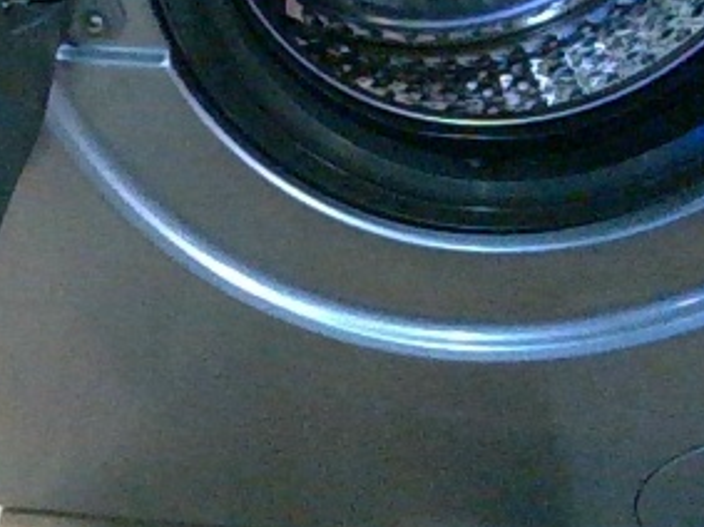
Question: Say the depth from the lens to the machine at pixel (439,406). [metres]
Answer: 0.636 meters

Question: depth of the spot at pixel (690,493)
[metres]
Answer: 0.687 meters

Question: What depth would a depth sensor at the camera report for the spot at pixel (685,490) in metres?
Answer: 0.685 meters

